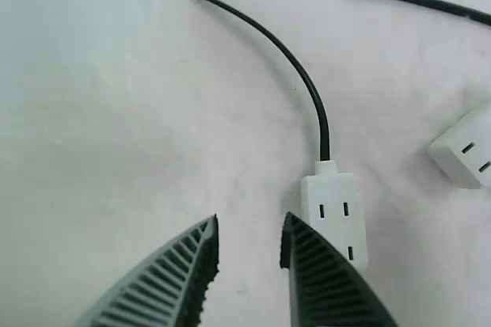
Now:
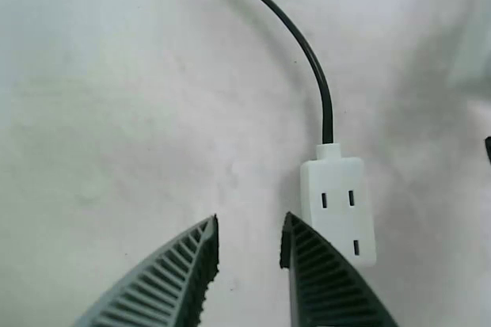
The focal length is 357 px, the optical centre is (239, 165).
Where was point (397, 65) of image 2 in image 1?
[387, 92]
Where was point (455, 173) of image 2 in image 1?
[440, 189]
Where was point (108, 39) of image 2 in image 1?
[130, 66]
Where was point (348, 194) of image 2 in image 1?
[343, 205]
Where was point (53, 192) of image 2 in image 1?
[74, 201]
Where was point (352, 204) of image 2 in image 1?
[346, 214]
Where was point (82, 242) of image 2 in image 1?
[99, 248]
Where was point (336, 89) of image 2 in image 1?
[333, 113]
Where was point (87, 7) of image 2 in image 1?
[112, 37]
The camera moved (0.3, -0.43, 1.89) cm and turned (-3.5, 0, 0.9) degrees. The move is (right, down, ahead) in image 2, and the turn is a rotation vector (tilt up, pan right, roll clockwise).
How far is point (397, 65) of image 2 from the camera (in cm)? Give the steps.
In image 1: (387, 92)
Lens distortion: small
Corrected for the turn = (387, 92) rotated by (3.5, 0, -0.9) degrees = (388, 67)
Parallax in x = 388 − 397 = -9 px, too small to triangulate
Depth ≈ 17.4 cm
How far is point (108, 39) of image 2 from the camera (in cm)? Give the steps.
In image 1: (130, 66)
Lens distortion: small
Corrected for the turn = (130, 66) rotated by (3.5, 0, -0.9) degrees = (126, 44)
Parallax in x = 126 − 108 = 18 px
Pixels from centre = 126 − 239 = -113 px
Depth = (focal length × move right − pixels from centre × move ahead) ÷ parallax = (357 × 0.3 − (-113) × 1.89) ÷ 18 = (107.1 − (-213.57)) ÷ 18 = 320.67 ÷ 18 = 17.8 cm
